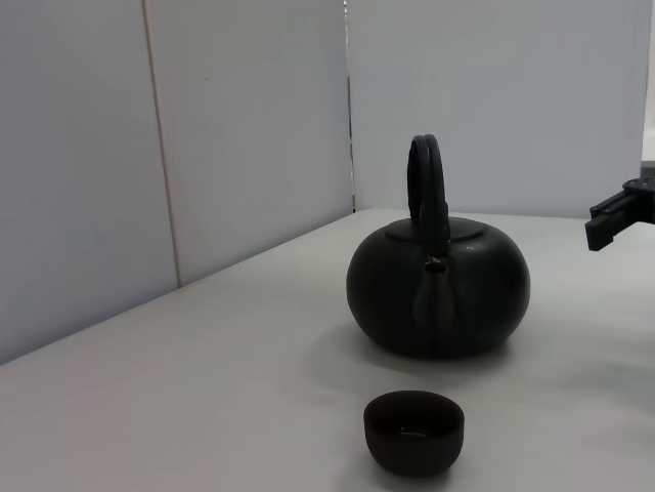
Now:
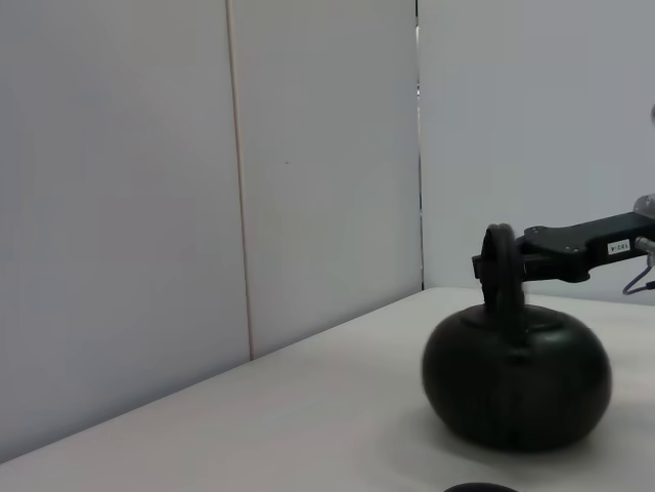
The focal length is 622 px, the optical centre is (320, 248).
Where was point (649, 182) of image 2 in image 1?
[572, 97]
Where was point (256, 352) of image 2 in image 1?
[184, 279]
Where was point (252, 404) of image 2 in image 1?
[178, 330]
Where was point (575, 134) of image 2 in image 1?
[502, 49]
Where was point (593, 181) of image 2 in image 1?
[518, 97]
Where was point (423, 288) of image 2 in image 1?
[354, 211]
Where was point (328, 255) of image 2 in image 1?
[255, 179]
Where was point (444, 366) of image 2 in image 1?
[368, 280]
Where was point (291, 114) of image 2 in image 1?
[208, 26]
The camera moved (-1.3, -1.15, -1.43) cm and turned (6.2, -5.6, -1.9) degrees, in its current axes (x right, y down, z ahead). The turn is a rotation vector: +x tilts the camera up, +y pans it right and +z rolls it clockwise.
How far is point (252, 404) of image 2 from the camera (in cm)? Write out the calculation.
Same point in image 1: (178, 330)
Lens distortion: small
Corrected for the turn = (178, 330) rotated by (-6.2, 5.6, 1.9) degrees = (235, 394)
Shift in x = 235 - 252 = -17 px
Pixels from centre = 235 - 320 = -85 px
Depth = (focal length · move right - pixels from centre · move ahead) / shift = (622 · (-1.3) - (-85) · (-1.43)) / (-17) = (-808.6 - 121.55) / (-17) = -930.15 / (-17) = 54.7 cm
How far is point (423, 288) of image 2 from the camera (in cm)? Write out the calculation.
Same point in image 1: (354, 211)
Lens distortion: small
Corrected for the turn = (354, 211) rotated by (-6.2, 5.6, 1.9) degrees = (416, 281)
Shift in x = 416 - 423 = -7 px, too small to triangulate
Depth by eye ≈ 101.3 cm
